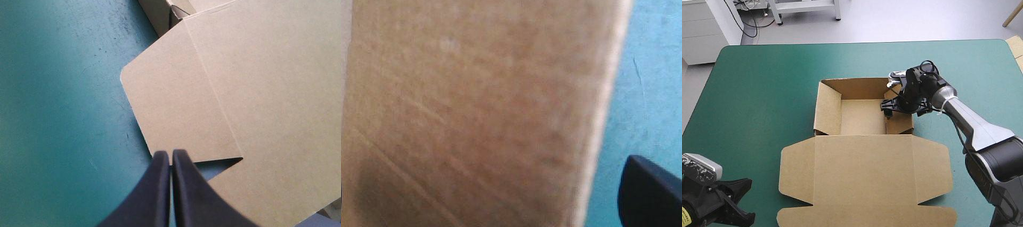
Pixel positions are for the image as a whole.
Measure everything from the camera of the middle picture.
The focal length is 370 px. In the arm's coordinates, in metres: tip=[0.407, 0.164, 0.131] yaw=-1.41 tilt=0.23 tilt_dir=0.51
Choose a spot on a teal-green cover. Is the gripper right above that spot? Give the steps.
Teal-green cover: pixel (677, 57)
Where the gripper would land: (485, 140)
Gap right in the picture ≈ 0.079 m
Gap up in the picture ≈ 0.039 m
Picture right, in the arm's axes = (cos(yaw), sin(yaw)) = (cos(-1.41), sin(-1.41)) = (0.160, -0.987)
Picture up, in the arm's axes = (-sin(yaw), cos(yaw)) = (0.987, 0.160)
Move = gap right × picture right + gap up × picture up = 0.079 × (0.160, -0.987) + 0.039 × (0.987, 0.160) = (0.051, -0.072) m
New position = tip + move = (0.407, 0.164) + (0.051, -0.072) = (0.458, 0.092) m
Length of the move = √(0.051² + (-0.072)²) = 0.088 m
Lined up (within 0.02 m)? 0.088 ≥ 0.02, so no
